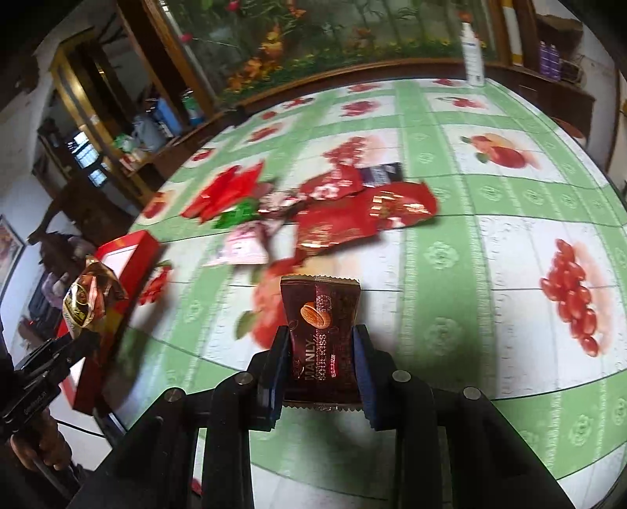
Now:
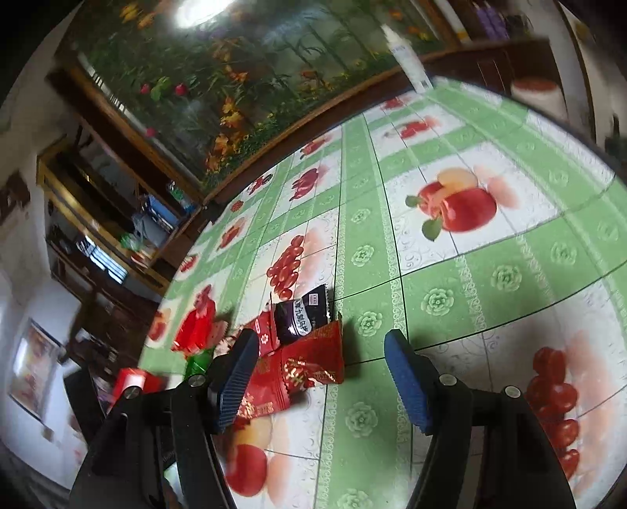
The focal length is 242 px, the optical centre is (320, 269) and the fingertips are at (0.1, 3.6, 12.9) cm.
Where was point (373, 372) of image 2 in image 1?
[448, 223]
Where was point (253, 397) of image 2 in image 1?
[331, 225]
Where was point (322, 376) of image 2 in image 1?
[416, 209]
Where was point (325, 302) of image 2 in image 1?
[400, 173]
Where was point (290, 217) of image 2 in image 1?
[344, 125]
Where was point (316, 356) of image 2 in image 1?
[410, 193]
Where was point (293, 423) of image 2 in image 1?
[366, 259]
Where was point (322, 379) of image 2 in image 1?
[412, 215]
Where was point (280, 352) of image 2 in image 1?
[364, 193]
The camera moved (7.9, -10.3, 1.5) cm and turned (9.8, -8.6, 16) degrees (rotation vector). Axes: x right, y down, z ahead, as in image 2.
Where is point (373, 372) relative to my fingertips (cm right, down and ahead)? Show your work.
Same point in image 1: (448, 223)
Lens distortion: too large to triangulate
Depth by eye ≈ 14.1 cm
Right of the camera ≈ 3.4 cm
Down from the camera ≈ 6.5 cm
From the fingertips = (right, down, depth) - fingertips = (3.4, 6.5, 14.1) - (0.1, 3.6, 12.9) = (3.3, 2.9, 1.2) cm
Is that point where the fingertips would close? no
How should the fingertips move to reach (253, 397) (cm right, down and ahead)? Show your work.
Same point in image 1: (331, 225)
Lens distortion: too large to triangulate
Depth by eye ≈ 15.9 cm
Right of the camera ≈ -5.0 cm
Down from the camera ≈ 9.6 cm
From the fingertips = (right, down, depth) - fingertips = (-5.0, 9.6, 15.9) - (0.1, 3.6, 12.9) = (-5.1, 6.0, 3.0) cm
Is that point where the fingertips would close? no
